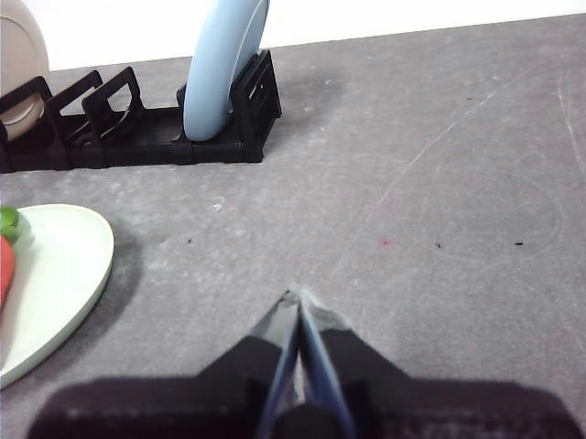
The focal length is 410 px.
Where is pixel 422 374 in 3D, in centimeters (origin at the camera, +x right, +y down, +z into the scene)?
(6.5, 8.3, 22.1)

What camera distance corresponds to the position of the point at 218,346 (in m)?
0.254

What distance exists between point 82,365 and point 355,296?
0.176 m

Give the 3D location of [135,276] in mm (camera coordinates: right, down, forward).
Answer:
(-126, 45, 315)

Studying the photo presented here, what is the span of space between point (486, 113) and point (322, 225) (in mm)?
234

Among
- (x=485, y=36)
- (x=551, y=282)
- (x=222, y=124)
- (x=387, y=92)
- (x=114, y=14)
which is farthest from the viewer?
(x=114, y=14)

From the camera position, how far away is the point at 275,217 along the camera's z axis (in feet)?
1.141

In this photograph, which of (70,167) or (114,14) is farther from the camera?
(114,14)

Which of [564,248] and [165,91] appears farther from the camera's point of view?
[165,91]

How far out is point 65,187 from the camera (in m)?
0.441

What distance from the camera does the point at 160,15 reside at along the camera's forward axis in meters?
0.735

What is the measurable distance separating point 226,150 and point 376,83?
0.237 meters

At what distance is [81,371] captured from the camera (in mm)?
254

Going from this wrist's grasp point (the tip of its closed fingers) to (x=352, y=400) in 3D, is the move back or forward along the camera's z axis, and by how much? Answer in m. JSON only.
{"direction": "back", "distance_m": 0.067}

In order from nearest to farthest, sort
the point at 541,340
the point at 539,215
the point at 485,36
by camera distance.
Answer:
1. the point at 541,340
2. the point at 539,215
3. the point at 485,36

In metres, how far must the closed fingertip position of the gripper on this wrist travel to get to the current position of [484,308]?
0.160

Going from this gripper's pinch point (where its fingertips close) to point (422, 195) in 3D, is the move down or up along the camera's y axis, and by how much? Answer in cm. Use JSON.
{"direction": "up", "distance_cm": 4.5}

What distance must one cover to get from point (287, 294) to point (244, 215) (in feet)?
0.784

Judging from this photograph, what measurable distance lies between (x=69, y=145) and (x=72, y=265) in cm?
19.4

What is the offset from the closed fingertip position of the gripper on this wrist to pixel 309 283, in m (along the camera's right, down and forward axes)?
(0.007, 0.020, 0.150)

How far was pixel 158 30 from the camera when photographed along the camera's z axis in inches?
29.61

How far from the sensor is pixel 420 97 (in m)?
0.491

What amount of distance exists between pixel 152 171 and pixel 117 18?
1.534ft

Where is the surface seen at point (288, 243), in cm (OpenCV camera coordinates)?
(-0.9, 2.0, 31.9)

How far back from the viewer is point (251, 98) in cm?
41.1

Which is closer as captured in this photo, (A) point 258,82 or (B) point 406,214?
(B) point 406,214

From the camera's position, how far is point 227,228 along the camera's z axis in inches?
13.61
